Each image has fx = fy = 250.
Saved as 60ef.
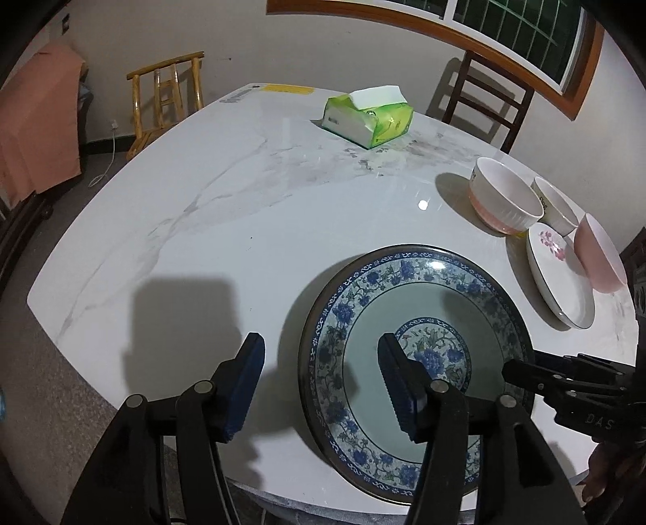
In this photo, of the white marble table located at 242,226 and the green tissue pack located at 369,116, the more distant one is the green tissue pack.
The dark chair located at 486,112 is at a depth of 69.8 centimetres.
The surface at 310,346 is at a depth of 14.4 centimetres.
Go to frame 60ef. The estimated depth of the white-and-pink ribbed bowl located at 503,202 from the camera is 21.5 centimetres.
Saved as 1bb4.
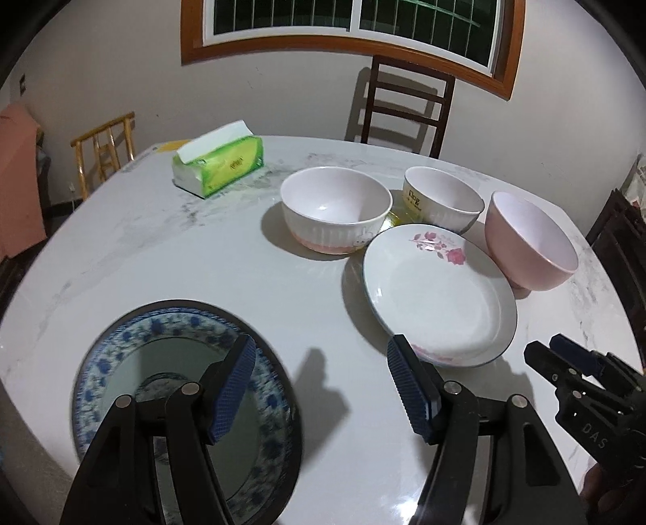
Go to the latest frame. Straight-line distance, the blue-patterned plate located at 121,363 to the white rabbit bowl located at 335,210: 28.6 centimetres.
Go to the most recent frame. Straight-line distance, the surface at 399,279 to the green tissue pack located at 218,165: 29.1 centimetres.
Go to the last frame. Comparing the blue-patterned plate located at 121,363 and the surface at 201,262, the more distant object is the surface at 201,262.
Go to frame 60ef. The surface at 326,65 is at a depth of 81.1 centimetres.
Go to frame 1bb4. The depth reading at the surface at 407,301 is 23.4 centimetres.
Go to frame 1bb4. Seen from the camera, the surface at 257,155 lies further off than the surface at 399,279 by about 12.2 centimetres.
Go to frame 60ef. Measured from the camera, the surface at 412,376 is 8.1 centimetres away.
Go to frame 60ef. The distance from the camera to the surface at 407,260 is 19.3 centimetres.
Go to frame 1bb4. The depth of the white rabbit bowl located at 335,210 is 30.1 centimetres.
